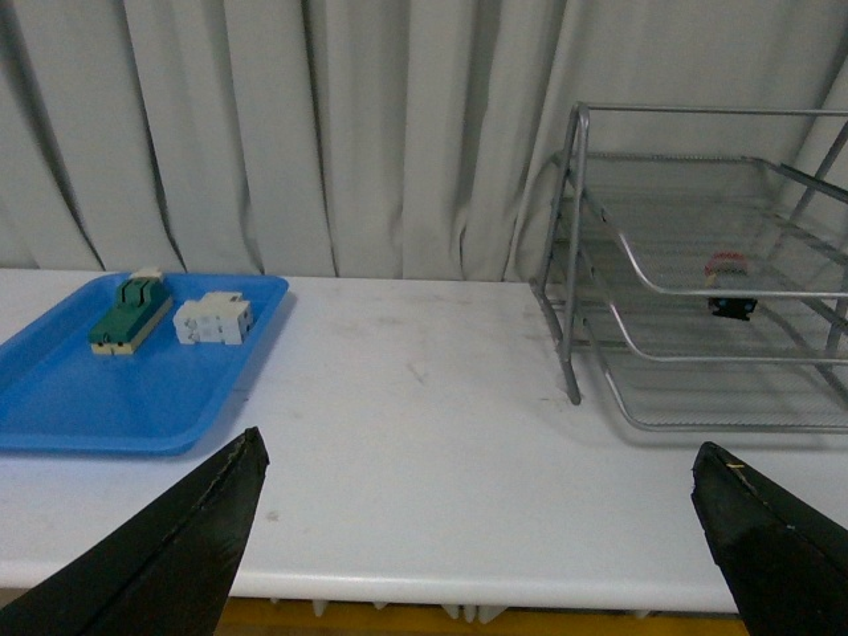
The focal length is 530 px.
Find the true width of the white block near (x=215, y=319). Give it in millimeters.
87 millimeters
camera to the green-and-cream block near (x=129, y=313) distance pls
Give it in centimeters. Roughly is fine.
62 centimeters
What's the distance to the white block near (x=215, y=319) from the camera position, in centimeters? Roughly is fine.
60 centimeters
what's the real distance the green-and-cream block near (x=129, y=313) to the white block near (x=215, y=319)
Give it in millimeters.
109 millimeters
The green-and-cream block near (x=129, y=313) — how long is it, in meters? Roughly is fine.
0.12 meters
